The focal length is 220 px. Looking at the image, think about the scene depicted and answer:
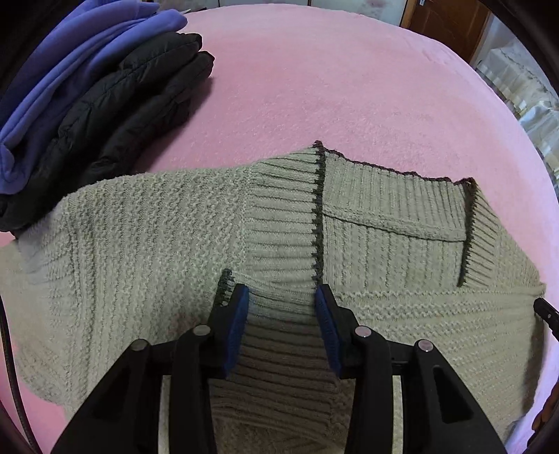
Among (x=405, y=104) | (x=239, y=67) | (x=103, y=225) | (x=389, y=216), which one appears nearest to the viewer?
(x=103, y=225)

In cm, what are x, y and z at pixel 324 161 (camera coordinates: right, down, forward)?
(3.2, -5.2, 14.2)

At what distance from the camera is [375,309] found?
0.369ft

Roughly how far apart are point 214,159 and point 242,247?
0.084 m

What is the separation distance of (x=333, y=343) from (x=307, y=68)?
29.7 cm

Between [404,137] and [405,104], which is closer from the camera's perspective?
[404,137]

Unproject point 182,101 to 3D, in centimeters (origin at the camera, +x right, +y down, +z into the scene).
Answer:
(-8.9, -12.6, 15.7)

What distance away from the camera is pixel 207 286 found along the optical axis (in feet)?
0.361

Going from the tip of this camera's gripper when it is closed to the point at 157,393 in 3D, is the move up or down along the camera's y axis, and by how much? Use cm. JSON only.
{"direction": "down", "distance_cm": 2.1}

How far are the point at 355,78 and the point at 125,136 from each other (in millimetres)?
265

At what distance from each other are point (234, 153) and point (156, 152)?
7.9cm

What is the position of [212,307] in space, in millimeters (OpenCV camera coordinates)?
(-35, 37, 106)

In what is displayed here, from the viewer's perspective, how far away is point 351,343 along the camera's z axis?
0.071 m

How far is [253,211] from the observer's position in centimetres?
12.5

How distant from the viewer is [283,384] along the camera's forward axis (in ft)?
0.312

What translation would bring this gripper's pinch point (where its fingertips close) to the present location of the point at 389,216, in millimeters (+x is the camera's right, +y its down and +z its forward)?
(76, -48, 2)

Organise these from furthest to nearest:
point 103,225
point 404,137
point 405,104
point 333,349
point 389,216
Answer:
1. point 405,104
2. point 404,137
3. point 389,216
4. point 103,225
5. point 333,349

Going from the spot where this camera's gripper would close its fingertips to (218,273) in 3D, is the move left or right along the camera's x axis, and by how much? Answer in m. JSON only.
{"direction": "left", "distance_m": 0.032}

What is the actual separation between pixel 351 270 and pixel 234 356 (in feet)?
0.270

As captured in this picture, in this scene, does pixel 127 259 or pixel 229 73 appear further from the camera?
pixel 229 73

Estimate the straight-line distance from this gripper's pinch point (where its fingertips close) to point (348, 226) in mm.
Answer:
61

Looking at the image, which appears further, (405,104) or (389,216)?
(405,104)

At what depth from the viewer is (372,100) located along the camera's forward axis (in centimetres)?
18.8

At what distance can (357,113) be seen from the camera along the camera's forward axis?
17.7 centimetres

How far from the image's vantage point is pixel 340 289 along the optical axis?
0.384 feet

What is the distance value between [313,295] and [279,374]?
0.048m

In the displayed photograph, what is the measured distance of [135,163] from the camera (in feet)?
0.529
